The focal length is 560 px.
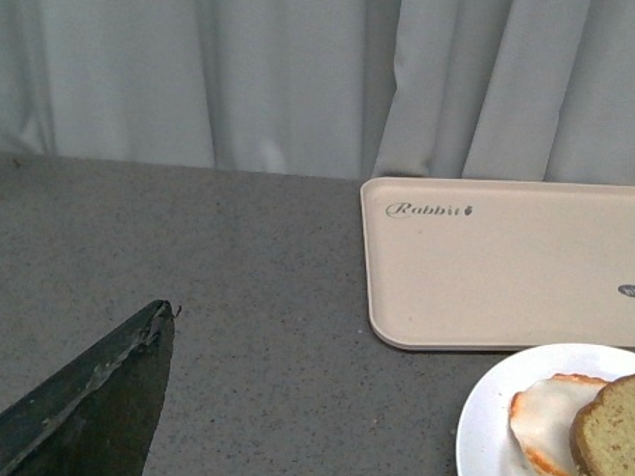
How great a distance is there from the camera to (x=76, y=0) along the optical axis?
60.1 cm

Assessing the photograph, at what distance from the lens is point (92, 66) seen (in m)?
0.647

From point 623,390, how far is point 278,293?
290 millimetres

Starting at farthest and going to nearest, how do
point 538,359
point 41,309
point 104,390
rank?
point 41,309 → point 538,359 → point 104,390

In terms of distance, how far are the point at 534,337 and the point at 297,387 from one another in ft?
0.685

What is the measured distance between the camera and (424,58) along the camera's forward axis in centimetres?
57.7

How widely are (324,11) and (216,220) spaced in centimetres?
24.7

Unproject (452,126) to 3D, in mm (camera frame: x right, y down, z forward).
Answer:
(158, -131, 644)

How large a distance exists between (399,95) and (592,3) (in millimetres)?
216

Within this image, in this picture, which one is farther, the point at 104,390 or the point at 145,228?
the point at 145,228

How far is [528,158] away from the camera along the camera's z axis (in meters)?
0.647

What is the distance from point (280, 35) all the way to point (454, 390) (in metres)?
0.403

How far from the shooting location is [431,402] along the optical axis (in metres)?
0.421

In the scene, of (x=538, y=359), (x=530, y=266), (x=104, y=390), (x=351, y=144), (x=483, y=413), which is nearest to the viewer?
(x=104, y=390)

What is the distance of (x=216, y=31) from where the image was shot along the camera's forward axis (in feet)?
2.013

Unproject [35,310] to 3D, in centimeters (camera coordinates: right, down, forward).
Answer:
(-24.0, 6.2, 49.5)

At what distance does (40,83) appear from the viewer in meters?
0.686

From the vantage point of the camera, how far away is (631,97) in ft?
1.950

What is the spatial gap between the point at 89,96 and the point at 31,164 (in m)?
0.116

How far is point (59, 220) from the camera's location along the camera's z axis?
60.8 centimetres

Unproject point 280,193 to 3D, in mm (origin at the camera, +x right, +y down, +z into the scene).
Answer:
(-42, -52, 665)

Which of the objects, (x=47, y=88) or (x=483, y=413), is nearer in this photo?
(x=483, y=413)

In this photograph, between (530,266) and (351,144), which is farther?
(351,144)
